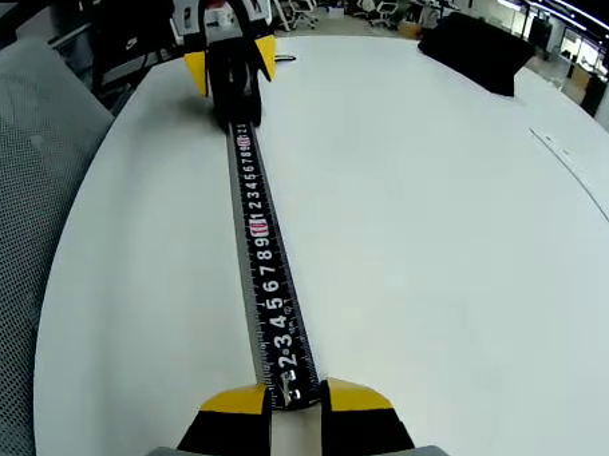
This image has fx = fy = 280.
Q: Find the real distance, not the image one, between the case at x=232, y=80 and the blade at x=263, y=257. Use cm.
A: 17.3
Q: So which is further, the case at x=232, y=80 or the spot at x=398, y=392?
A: case at x=232, y=80
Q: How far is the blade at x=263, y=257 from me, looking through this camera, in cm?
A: 15.0
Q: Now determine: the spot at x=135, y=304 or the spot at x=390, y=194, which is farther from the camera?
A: spot at x=390, y=194
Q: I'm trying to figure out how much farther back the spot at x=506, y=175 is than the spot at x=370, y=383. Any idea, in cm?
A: 10.7
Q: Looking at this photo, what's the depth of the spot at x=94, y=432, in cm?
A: 9.2
